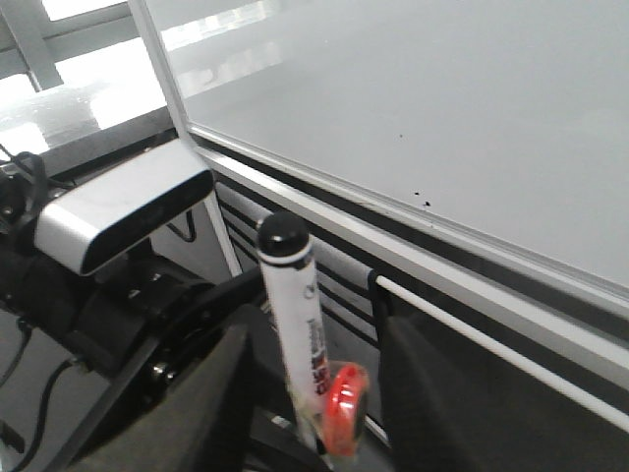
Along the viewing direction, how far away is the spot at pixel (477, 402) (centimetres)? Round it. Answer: I'd say 8 centimetres.
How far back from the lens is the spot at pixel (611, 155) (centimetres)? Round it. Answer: 24 centimetres.
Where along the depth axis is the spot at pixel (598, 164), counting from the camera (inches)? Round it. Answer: Roughly 10 inches.
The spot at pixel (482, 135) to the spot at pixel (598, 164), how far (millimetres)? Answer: Best guess: 70 millimetres.
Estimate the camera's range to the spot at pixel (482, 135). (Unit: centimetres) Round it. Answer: Its depth is about 30 centimetres.
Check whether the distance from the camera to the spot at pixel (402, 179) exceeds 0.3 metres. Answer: yes
